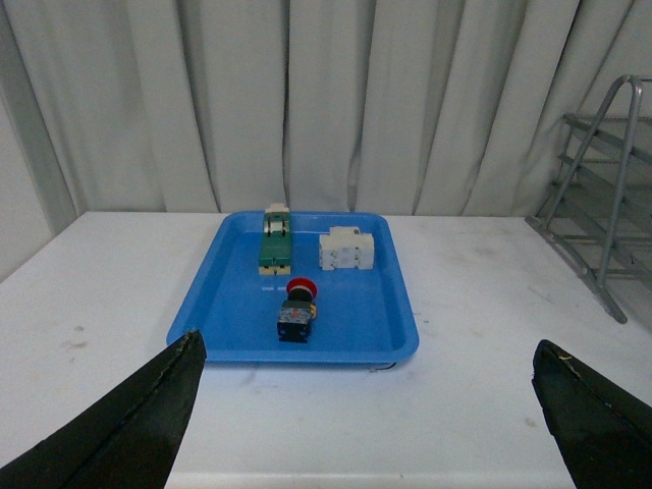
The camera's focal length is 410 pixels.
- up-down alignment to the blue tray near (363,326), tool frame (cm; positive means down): 26.1
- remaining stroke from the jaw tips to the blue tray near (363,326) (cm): 30.8
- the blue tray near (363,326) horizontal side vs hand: right
